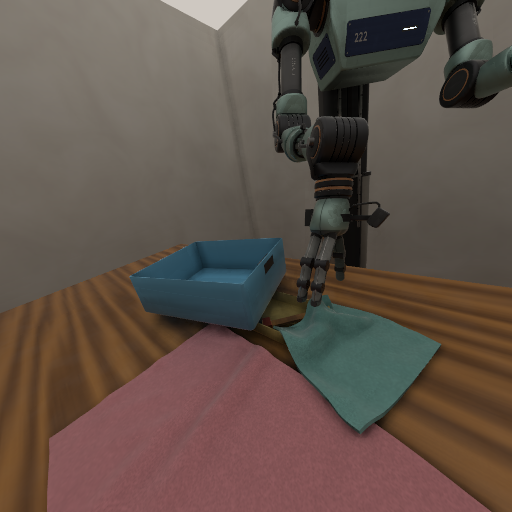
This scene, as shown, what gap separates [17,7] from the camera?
965 millimetres

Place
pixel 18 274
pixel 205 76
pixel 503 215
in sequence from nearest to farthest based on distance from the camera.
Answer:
pixel 18 274, pixel 503 215, pixel 205 76

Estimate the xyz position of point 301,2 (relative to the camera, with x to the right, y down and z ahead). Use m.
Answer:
(0.114, -0.637, 0.489)

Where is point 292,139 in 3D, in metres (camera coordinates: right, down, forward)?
(0.086, -0.275, 0.460)

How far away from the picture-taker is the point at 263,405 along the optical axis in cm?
25.8

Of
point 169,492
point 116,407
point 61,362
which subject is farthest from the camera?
point 61,362

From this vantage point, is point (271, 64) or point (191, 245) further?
point (271, 64)

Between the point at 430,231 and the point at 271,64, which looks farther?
the point at 271,64

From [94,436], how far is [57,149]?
1.526 metres

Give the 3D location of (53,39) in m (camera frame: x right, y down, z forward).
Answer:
(-1.108, -1.184, 1.064)

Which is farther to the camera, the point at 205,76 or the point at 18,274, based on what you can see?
the point at 205,76

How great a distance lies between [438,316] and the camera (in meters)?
0.348

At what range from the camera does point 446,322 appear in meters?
0.333

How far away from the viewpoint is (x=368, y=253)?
1.721 meters

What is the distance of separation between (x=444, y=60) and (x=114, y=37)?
1993 mm

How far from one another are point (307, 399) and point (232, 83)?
2522mm

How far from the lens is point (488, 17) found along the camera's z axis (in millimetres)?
948

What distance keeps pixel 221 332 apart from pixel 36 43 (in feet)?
5.851

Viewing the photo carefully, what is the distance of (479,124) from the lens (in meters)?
1.086

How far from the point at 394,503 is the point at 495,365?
0.228 metres

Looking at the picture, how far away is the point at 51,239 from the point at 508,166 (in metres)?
2.631

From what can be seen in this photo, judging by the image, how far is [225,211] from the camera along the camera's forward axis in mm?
2106

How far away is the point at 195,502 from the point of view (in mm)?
189
